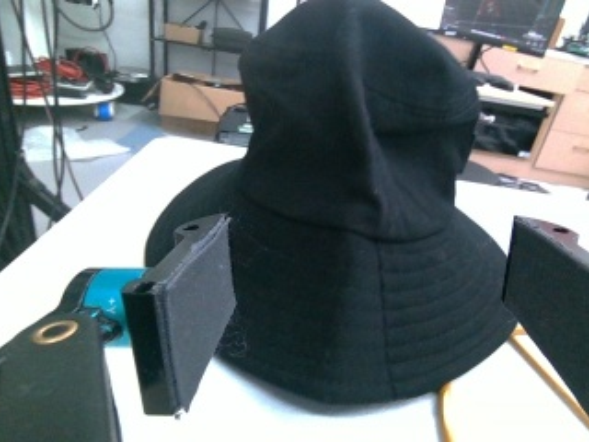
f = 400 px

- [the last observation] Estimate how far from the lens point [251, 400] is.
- around 0.175 meters
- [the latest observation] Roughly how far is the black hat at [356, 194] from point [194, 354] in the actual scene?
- around 0.114 meters
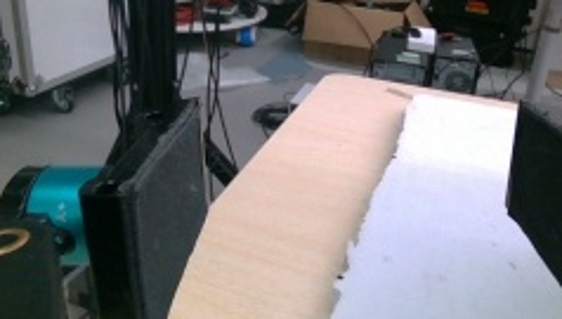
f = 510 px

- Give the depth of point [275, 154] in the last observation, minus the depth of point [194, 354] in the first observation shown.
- 0.288 meters
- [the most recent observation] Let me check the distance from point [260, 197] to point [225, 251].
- around 0.054 meters
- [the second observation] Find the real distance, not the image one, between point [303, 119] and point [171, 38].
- around 0.835 meters
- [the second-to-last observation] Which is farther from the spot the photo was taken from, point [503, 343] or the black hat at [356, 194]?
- point [503, 343]
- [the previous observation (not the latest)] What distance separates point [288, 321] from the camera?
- around 0.176 meters
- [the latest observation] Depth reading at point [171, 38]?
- around 1.178 meters
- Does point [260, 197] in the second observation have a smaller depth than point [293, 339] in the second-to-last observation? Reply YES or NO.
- NO
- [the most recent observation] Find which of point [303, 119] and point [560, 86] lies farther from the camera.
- point [560, 86]
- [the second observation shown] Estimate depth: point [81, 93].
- around 2.061 meters
